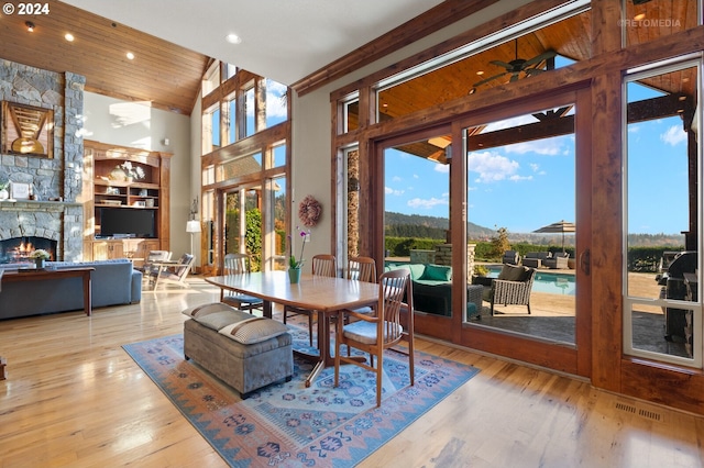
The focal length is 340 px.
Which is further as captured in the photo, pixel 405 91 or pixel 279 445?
pixel 405 91

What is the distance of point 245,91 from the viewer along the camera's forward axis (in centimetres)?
766

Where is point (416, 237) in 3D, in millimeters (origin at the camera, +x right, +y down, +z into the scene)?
(745, 45, 3975)

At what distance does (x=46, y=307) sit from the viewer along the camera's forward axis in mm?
4648

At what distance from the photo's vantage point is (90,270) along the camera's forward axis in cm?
470

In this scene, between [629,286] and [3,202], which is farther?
[3,202]

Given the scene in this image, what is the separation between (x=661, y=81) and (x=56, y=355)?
550 cm

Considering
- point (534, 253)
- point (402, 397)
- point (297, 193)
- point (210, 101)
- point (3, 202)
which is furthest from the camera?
point (210, 101)

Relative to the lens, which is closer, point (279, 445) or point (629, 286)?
point (279, 445)

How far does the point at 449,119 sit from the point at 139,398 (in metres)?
3.57

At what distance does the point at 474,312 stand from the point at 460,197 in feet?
3.79

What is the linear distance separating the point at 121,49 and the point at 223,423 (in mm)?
8737

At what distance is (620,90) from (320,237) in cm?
370

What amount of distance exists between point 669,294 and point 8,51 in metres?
10.8

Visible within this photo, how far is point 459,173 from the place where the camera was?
136 inches

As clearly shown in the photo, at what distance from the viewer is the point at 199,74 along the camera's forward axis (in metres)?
8.95

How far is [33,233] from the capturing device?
7082mm

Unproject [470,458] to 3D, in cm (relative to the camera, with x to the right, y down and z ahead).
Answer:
(61, 117, 178)

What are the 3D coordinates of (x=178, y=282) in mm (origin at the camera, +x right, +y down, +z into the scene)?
(-3735, 1055, 7402)

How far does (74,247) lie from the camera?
24.6ft

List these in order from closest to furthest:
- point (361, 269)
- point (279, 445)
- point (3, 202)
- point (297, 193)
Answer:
point (279, 445) → point (361, 269) → point (297, 193) → point (3, 202)

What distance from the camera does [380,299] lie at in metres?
2.33

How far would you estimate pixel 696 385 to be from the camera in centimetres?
216
